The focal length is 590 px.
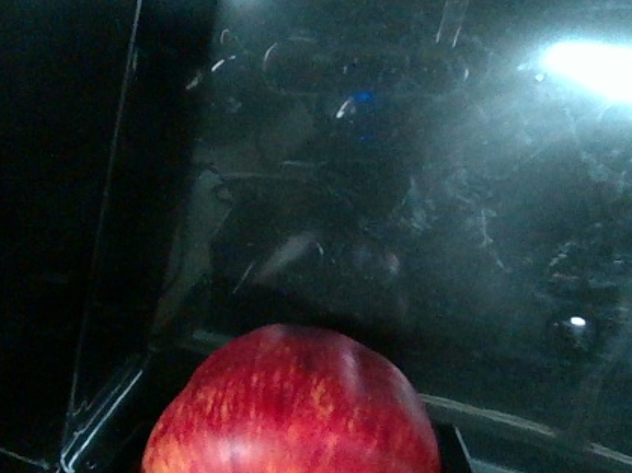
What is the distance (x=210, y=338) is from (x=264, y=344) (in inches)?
2.27

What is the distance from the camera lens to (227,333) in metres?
0.189

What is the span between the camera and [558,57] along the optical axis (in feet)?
0.509

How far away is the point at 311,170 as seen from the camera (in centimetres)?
17.2

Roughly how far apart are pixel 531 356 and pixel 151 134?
13.4 centimetres

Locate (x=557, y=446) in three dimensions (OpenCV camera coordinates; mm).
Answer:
(79, 69, 187)

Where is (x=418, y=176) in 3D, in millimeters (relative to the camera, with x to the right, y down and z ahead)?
(30, -17, 168)

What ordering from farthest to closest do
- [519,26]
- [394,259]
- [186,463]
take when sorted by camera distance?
[394,259] → [519,26] → [186,463]

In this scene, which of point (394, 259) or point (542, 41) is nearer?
point (542, 41)

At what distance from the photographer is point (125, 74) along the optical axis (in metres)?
0.169

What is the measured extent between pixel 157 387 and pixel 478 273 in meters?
0.112

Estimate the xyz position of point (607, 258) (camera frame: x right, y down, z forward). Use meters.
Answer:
(0.086, 0.006, 0.169)

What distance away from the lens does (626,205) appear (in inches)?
6.44

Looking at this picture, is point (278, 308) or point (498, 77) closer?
point (498, 77)

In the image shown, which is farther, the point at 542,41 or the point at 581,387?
the point at 581,387

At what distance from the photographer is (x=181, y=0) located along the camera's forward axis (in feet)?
0.531

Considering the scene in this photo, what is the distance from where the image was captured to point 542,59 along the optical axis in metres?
0.156

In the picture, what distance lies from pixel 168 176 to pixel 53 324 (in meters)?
0.055

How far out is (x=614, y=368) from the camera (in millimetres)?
177

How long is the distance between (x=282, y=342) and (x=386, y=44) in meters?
0.085

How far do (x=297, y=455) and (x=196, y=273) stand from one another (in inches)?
3.32

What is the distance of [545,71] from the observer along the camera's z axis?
15.7 cm

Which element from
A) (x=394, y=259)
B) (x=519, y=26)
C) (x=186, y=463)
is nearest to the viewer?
(x=186, y=463)
